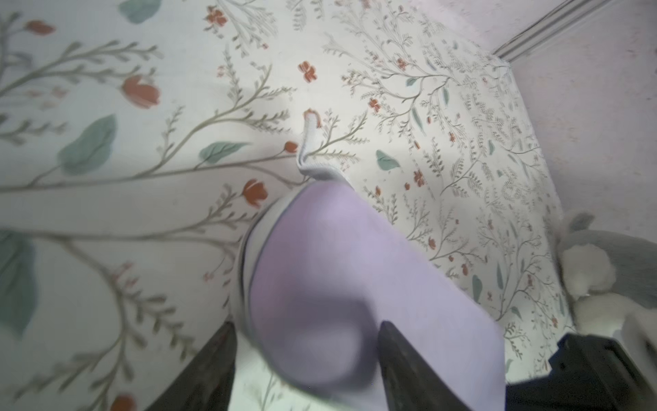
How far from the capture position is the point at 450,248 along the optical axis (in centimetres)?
21.6

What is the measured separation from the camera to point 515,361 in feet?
0.752

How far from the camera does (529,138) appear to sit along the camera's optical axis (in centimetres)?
43.6

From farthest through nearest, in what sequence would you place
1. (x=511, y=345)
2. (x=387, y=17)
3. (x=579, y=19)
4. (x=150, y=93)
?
(x=579, y=19) → (x=387, y=17) → (x=511, y=345) → (x=150, y=93)

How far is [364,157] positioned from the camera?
0.184 metres

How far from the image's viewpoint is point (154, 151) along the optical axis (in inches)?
4.30

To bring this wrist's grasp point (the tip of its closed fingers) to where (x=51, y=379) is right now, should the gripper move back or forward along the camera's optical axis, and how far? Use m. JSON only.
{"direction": "back", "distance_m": 0.018}

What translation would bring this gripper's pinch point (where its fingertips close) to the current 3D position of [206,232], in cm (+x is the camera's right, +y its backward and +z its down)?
(-5.2, -1.6, -3.7)

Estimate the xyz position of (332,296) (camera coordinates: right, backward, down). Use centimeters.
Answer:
(0.8, -9.4, 3.6)

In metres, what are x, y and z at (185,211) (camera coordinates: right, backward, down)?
(-0.060, -0.109, 0.004)

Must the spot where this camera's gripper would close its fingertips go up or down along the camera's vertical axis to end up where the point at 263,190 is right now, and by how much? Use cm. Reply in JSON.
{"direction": "up", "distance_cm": 5.7}

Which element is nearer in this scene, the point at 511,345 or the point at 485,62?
the point at 511,345

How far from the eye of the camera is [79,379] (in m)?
0.080

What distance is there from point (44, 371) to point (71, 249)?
0.038 m

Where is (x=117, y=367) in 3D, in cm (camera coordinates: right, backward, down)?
(-7.2, -8.5, 5.7)

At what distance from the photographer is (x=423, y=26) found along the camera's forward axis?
0.308 metres

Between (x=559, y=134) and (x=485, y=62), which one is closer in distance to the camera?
(x=485, y=62)

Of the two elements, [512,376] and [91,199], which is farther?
[512,376]

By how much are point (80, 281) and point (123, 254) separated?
0.048ft

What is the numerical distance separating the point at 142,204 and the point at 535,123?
0.752 m

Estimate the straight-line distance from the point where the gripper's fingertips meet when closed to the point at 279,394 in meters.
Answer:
0.040

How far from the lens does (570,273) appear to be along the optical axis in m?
0.358

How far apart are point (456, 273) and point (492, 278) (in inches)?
2.53

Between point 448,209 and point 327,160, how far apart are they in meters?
0.146

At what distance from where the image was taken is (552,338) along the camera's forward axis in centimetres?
28.5

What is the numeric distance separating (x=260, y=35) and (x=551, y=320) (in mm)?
445

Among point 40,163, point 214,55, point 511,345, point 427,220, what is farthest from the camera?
point 511,345
